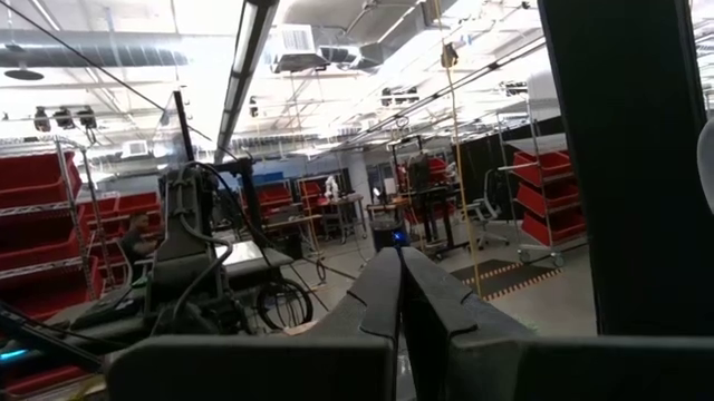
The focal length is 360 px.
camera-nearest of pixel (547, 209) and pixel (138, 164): pixel (547, 209)
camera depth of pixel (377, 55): 4.30 m
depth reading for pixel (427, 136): 5.82 m
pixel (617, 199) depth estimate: 1.00 m
